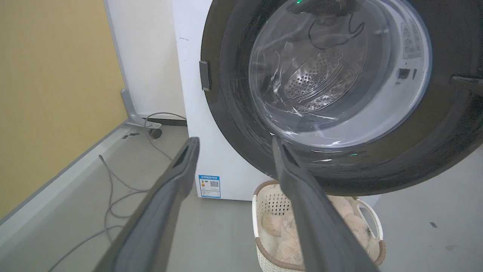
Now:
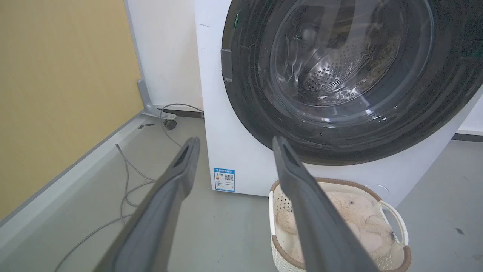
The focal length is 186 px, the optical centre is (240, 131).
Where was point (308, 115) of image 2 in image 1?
[286, 121]
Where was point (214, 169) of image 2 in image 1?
[199, 176]
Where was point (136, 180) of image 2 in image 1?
[120, 191]
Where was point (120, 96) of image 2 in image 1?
[103, 106]
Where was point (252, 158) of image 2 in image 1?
[236, 164]
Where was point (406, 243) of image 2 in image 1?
[381, 238]
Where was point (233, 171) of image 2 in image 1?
[218, 178]
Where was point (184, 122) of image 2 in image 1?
[169, 130]
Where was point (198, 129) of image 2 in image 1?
[183, 138]
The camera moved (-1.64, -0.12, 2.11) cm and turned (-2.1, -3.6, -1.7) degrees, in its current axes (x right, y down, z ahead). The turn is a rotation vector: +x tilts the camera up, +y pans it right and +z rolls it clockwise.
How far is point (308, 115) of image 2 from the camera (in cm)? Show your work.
Same point in image 1: (286, 121)
Lens distortion: small
With the camera's turn undone = (286, 121) rotated by (2.1, 3.6, 1.7) degrees = (299, 115)
Disparity in x = 299 - 308 = -9 px, too small to triangulate
Depth by eye ~ 46.9 cm
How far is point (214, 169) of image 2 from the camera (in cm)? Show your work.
Same point in image 1: (199, 176)
Lens distortion: small
With the camera's turn undone = (199, 176) rotated by (2.1, 3.6, 1.7) degrees = (210, 167)
Disparity in x = 210 - 214 = -4 px, too small to triangulate
Depth by eye ~ 59.7 cm
